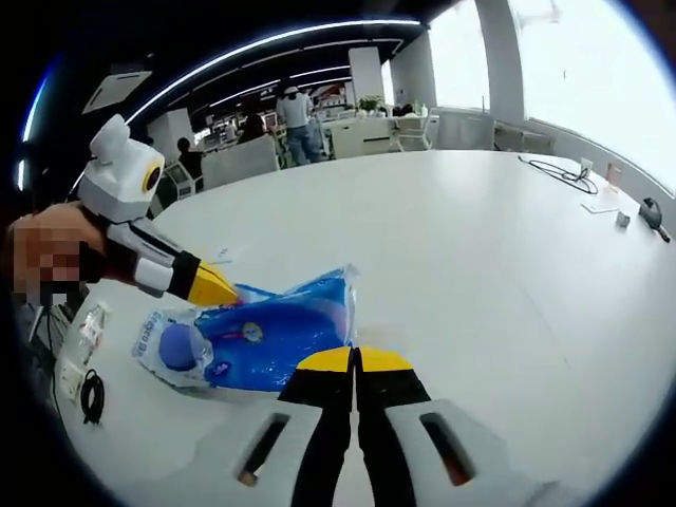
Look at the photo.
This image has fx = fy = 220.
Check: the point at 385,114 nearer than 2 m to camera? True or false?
False
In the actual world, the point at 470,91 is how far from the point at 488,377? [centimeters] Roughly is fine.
354 cm
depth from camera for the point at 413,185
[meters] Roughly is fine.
0.53 m
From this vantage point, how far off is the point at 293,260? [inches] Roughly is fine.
14 in
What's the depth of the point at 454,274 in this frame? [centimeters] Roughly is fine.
27 cm
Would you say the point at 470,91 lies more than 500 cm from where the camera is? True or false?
False
